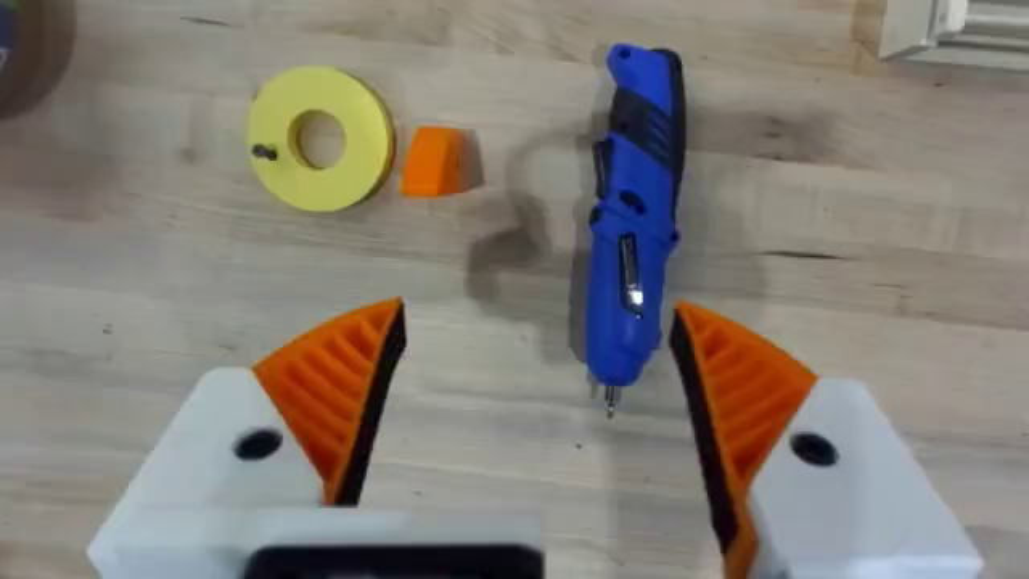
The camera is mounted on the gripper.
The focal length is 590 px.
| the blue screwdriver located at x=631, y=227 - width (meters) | 0.05 |
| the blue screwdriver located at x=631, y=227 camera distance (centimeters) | 35 |
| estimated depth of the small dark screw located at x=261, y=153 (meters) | 0.36 |
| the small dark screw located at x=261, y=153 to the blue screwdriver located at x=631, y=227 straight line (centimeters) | 23 |
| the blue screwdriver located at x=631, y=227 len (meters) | 0.20 |
